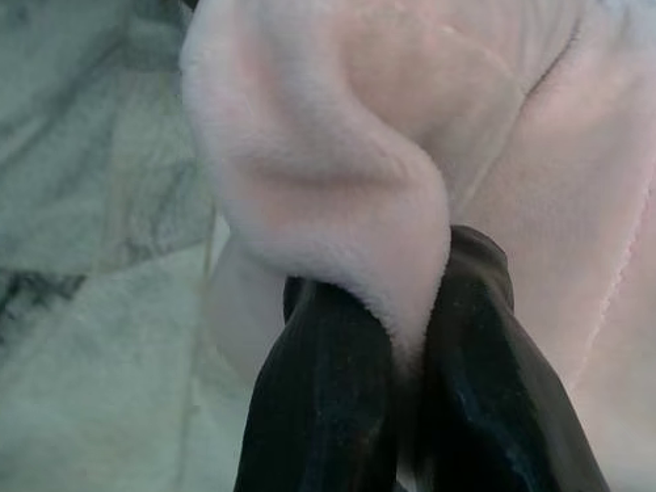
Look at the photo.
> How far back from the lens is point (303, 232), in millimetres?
66 millimetres
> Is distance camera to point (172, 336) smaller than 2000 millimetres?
yes
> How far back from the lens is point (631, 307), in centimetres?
10.2 centimetres
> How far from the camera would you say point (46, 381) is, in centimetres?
69.7 centimetres
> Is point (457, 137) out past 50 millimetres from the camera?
yes
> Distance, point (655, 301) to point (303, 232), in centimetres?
7.7 centimetres
